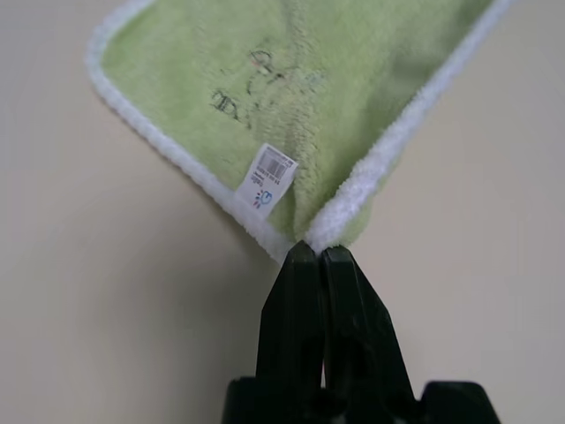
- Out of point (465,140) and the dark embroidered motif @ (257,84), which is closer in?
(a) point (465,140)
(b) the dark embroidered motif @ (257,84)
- (b)
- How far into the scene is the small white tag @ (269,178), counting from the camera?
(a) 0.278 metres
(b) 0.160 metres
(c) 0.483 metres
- (b)
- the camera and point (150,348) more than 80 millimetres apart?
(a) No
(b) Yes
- (b)
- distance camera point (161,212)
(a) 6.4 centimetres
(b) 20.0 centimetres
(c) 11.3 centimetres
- (b)
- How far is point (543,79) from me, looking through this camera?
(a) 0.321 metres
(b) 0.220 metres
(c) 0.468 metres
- (b)
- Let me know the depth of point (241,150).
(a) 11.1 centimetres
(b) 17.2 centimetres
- (b)
